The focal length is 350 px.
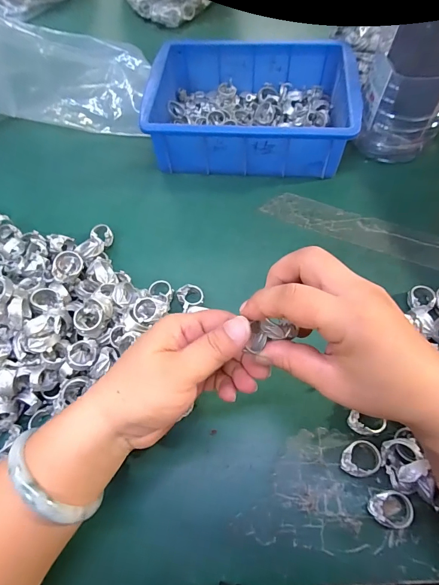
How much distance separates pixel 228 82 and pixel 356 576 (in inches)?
21.90

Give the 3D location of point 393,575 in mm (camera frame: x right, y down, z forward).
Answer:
(124, 201, 247)

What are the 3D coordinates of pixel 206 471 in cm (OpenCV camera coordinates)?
(-1.1, 14.6, 28.5)

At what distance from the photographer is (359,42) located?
0.432m

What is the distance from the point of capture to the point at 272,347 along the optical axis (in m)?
0.223

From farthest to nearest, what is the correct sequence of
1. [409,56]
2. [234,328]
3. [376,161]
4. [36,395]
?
[376,161], [409,56], [36,395], [234,328]

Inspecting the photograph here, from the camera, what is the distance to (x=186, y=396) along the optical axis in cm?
20.5

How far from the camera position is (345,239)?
0.383 metres

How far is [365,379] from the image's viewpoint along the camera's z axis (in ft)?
0.613

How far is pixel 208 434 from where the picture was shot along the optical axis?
11.67 inches

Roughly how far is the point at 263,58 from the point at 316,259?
384mm

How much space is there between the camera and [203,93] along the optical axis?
50.4 centimetres

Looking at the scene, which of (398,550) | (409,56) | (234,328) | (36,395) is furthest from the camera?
(409,56)

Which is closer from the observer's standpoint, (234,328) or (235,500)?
(234,328)

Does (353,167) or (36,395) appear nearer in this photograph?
(36,395)

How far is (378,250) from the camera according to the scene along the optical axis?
0.375 m

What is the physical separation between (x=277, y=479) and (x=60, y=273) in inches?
10.61

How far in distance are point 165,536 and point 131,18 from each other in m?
0.796

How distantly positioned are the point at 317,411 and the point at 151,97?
0.384 m

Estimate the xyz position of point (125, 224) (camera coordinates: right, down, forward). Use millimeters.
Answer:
(-111, -81, 411)

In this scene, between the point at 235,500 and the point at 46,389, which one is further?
the point at 46,389

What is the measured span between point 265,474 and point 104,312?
0.629ft

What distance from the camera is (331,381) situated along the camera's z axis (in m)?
0.201
